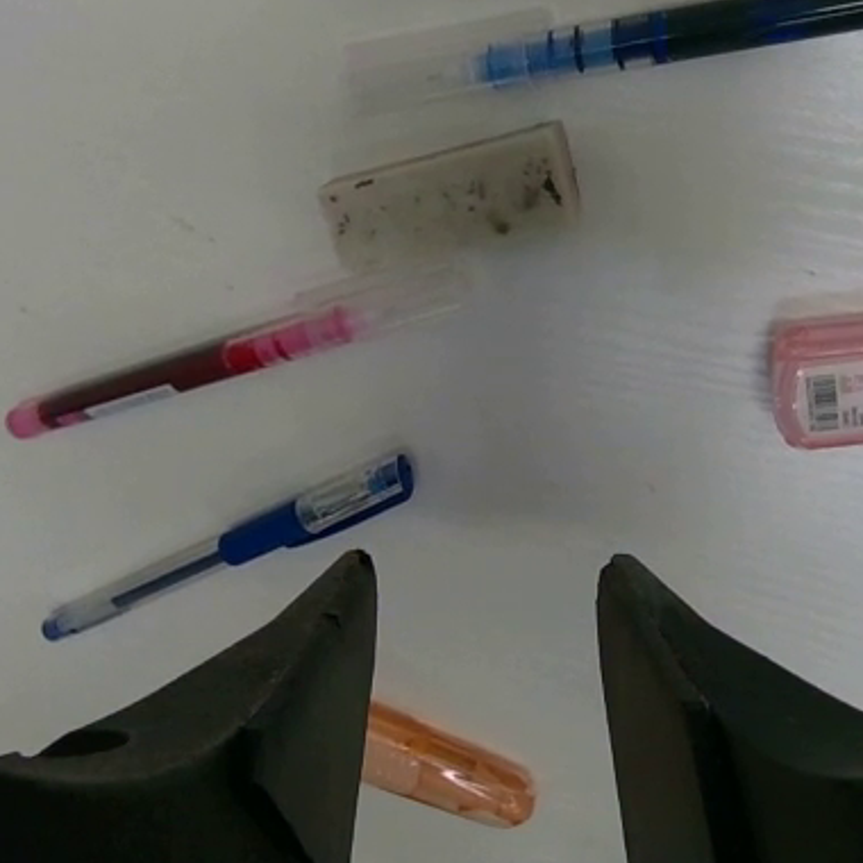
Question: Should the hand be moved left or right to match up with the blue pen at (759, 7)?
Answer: right

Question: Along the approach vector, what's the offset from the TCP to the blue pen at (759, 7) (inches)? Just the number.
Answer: 3.3

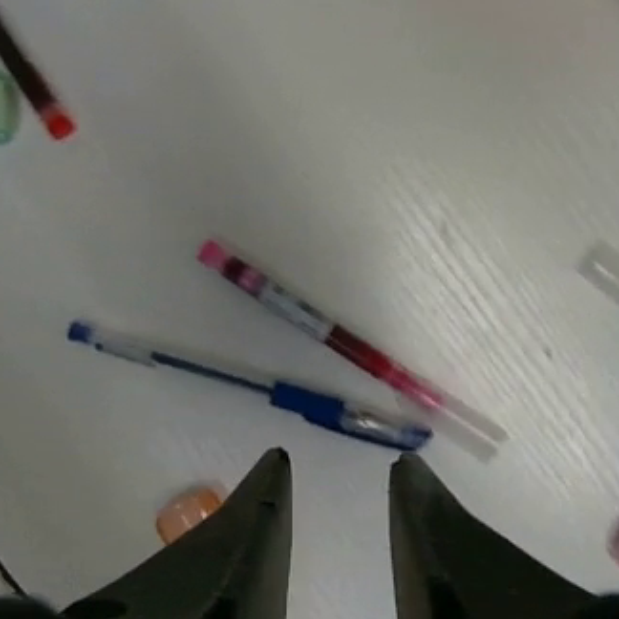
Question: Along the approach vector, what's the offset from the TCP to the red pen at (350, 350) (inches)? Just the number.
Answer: 4.5

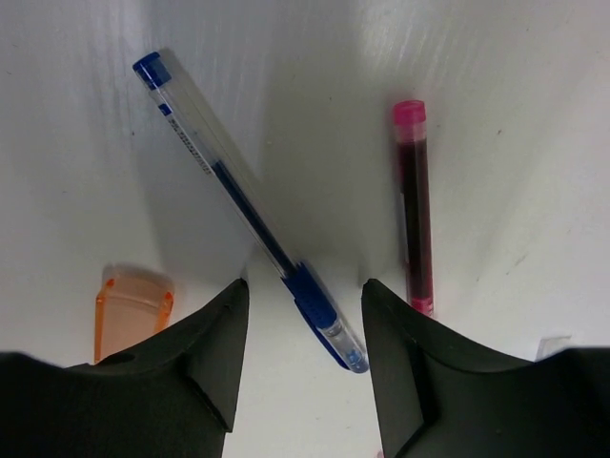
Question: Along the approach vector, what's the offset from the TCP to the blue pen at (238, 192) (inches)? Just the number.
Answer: 0.5

